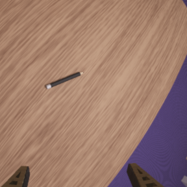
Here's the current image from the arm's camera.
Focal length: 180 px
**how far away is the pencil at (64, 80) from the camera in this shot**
Looks like 15.2 inches.

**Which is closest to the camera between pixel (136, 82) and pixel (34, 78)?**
Pixel (34, 78) is the nearer one.

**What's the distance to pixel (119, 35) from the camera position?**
Close to 18.2 inches.

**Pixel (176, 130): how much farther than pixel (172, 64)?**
Roughly 53.8 inches.

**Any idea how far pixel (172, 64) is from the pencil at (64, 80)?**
approx 15.3 inches

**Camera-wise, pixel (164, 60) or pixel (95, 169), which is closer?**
Pixel (95, 169), I think.

